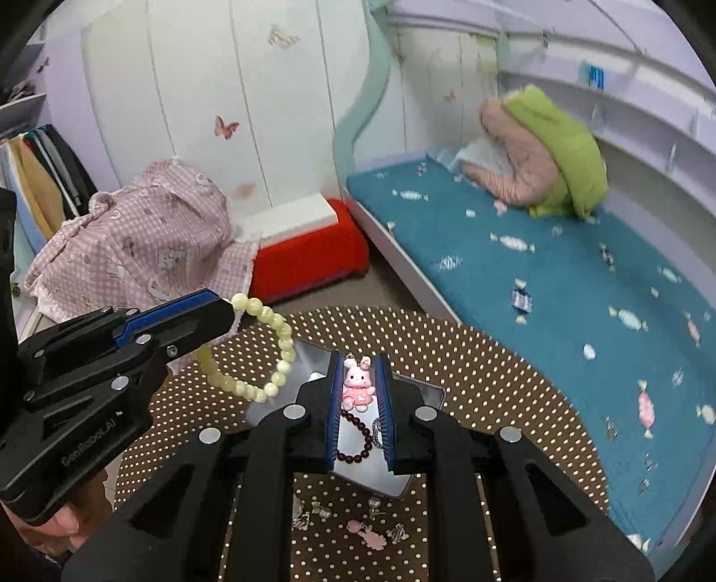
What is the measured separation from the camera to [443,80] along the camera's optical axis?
117.5 centimetres

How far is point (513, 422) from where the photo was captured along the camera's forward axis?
224 millimetres

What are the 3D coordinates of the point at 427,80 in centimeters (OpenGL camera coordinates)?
(38.4, 116.3, -116.1)

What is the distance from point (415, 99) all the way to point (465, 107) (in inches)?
14.13

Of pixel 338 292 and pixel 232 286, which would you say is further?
pixel 338 292

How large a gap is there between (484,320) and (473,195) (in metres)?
0.731

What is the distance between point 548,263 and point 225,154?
1.448m

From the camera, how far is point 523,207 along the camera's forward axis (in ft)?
3.281

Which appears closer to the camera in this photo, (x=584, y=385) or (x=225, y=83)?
(x=584, y=385)

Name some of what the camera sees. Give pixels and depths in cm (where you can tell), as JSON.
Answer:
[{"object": "pink bunny charm", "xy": [359, 384], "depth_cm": 12.0}, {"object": "round bench", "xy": [492, 384], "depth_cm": 25.9}, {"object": "mirrored tray", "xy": [429, 394]}, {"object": "pale green bracelet", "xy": [264, 345]}]

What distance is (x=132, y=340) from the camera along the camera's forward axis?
0.081 m

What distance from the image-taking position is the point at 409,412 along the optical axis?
0.274 ft

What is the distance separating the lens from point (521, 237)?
2.904ft

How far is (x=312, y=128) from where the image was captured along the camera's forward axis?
1.191 meters

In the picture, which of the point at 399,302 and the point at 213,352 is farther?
the point at 399,302

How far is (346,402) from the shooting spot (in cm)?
11.7

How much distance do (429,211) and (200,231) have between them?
910 mm

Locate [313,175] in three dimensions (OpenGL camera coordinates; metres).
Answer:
(-0.232, 0.615, -1.357)
